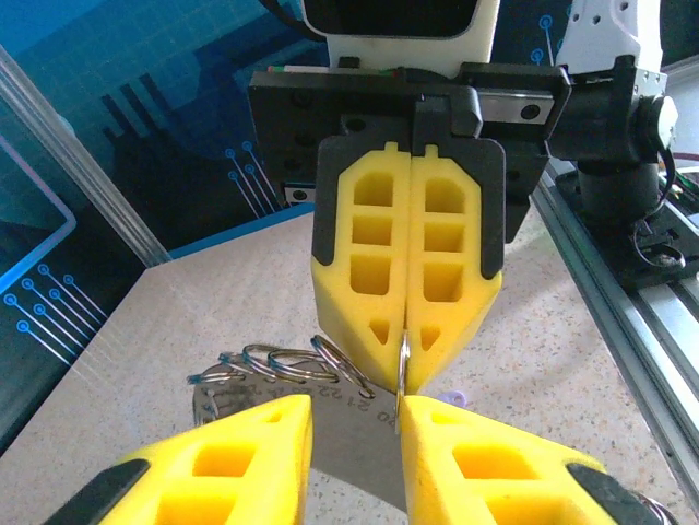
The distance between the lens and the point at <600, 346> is 32.0 cm.
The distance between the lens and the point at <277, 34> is 63.6 cm.
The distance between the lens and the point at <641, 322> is 32.2 cm.
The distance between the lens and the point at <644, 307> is 33.3 cm.
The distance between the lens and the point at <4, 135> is 68.1 cm.
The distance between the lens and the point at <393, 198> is 11.7 cm.
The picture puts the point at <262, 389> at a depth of 12.5 cm.
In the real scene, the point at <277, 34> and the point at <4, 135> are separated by 47.3 cm, point to point.
